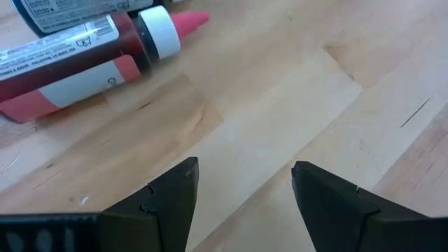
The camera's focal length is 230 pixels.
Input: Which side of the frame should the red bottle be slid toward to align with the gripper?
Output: right
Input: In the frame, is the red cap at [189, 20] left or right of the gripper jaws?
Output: left
